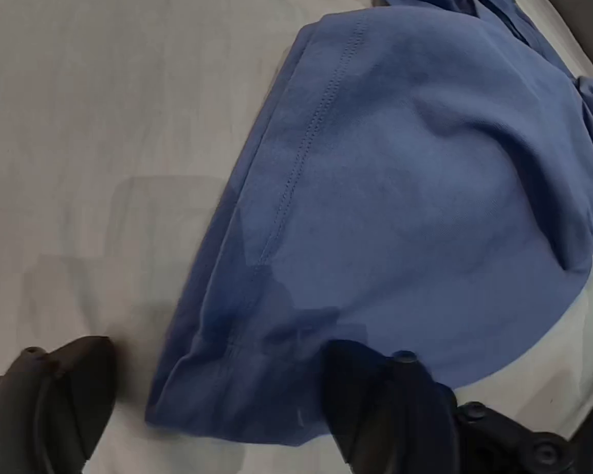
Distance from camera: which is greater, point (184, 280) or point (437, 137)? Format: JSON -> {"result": "point (437, 137)"}
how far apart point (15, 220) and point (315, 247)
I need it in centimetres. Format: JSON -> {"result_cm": 12.3}
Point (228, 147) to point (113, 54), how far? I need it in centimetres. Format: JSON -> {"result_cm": 7.3}
